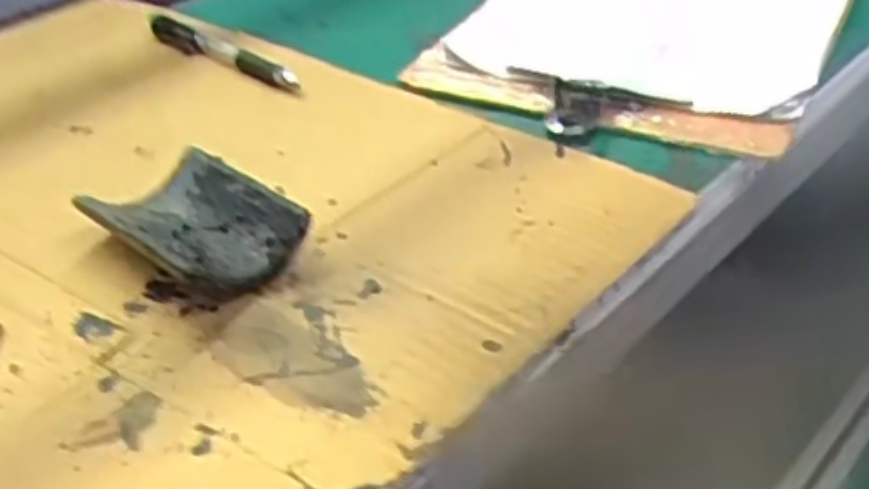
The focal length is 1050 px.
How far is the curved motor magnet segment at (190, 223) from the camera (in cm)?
50.6
